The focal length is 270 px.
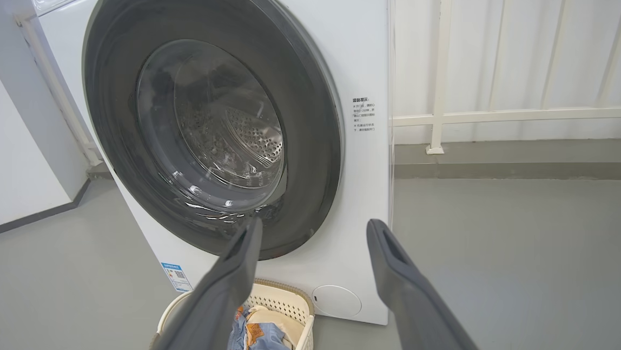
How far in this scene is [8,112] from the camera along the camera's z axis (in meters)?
1.135

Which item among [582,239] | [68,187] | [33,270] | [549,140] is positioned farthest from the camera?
[68,187]

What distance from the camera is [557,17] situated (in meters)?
0.871

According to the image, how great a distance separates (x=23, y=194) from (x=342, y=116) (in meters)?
1.758

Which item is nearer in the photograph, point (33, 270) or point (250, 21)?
point (250, 21)

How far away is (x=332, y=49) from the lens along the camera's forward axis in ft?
1.110

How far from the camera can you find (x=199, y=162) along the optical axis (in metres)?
0.544

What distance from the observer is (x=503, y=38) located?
936mm

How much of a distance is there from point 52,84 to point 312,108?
1.865 metres

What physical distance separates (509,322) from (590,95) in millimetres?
932

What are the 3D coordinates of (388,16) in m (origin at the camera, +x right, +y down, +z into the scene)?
(0.089, -0.181, 0.306)

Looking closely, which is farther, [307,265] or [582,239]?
[582,239]

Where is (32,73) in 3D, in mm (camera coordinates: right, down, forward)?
(-1478, -543, 1319)

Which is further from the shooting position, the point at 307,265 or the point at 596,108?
the point at 596,108

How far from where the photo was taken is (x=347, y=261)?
1.629 feet

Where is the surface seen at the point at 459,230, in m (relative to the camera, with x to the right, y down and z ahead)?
(0.471, 0.176, 0.836)

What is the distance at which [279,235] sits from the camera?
1.495 feet

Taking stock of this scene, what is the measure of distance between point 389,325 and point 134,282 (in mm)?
767

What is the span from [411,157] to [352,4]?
947mm

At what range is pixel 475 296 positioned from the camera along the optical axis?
2.014 feet

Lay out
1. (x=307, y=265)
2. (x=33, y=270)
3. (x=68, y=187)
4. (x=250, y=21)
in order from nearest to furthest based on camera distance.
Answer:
(x=250, y=21) → (x=307, y=265) → (x=33, y=270) → (x=68, y=187)

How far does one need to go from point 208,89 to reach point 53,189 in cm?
144.0

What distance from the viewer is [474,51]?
3.254 ft
